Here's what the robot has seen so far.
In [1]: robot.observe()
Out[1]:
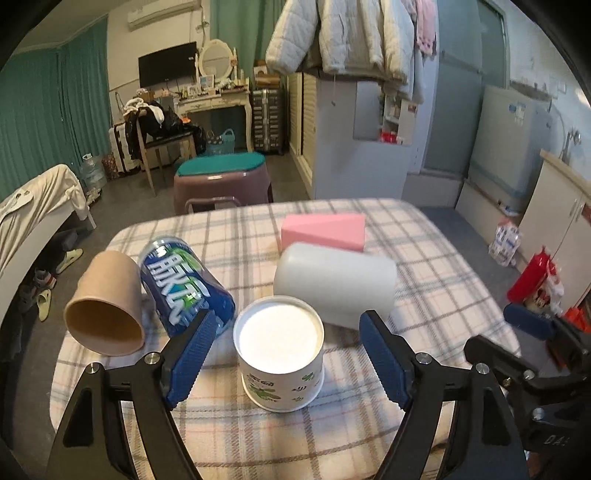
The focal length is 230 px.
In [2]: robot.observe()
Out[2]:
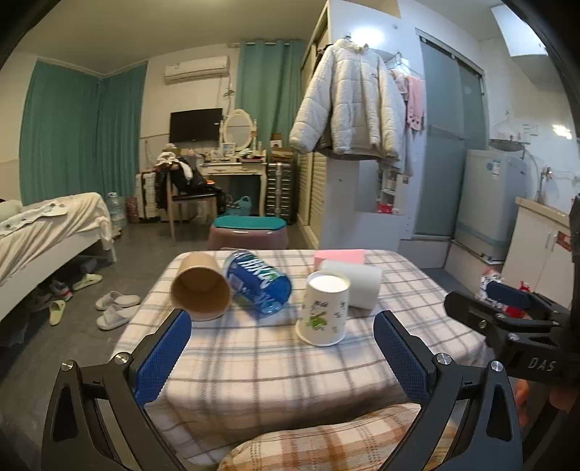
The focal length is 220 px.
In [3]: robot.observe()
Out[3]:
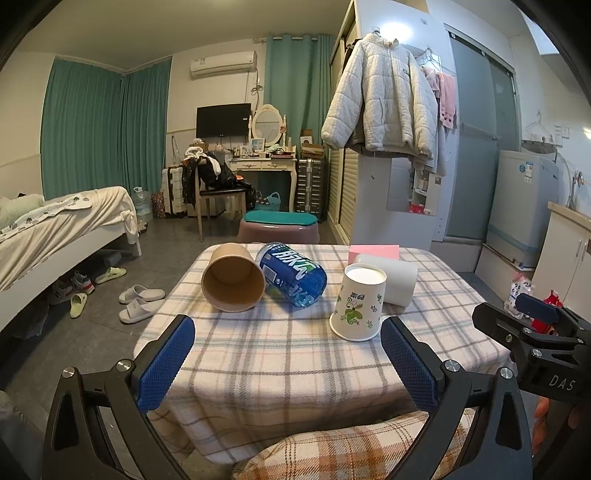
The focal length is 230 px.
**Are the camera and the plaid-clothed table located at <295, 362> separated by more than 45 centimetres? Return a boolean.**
False

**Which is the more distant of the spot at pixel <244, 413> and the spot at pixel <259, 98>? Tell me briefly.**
The spot at pixel <259, 98>, it's more distant.

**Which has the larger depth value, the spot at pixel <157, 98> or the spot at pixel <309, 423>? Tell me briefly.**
It would be the spot at pixel <157, 98>.

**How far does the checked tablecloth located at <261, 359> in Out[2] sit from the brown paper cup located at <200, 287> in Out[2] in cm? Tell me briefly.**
About 17.5 centimetres apart.

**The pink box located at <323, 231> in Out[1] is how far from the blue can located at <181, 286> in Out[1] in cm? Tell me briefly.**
About 15.6 centimetres apart.

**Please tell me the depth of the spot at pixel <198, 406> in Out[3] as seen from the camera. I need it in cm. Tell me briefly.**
Roughly 20.0 centimetres.

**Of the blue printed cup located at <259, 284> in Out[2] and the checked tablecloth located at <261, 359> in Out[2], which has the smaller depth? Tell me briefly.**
It's the checked tablecloth.

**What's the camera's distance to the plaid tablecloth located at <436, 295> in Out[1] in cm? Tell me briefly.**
Approximately 23.6 centimetres.

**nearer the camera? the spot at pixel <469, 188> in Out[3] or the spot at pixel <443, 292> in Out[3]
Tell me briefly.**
That would be the spot at pixel <443, 292> in Out[3].

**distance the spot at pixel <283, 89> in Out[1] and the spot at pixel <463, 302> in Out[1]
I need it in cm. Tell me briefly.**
Roughly 234.9 centimetres in a straight line.

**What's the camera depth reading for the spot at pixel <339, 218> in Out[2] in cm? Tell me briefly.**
Estimated at 138.1 centimetres.

